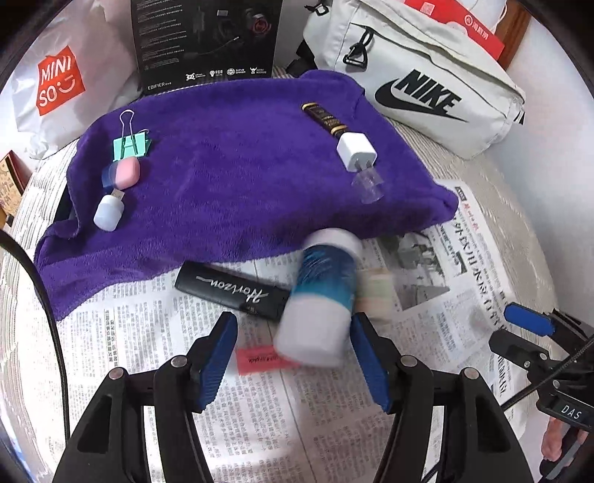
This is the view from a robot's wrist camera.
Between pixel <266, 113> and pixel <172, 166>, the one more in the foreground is pixel <172, 166>.
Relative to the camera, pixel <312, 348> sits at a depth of 9.8 centimeters.
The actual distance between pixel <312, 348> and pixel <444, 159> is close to 32.6 centimeters.
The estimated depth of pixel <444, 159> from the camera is 26.0 centimeters.
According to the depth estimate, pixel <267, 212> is 16.8 centimeters from the camera.
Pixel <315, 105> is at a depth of 23.0 centimeters.
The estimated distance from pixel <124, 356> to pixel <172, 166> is 16.4 centimeters.
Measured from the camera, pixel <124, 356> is 11.4 centimeters away.
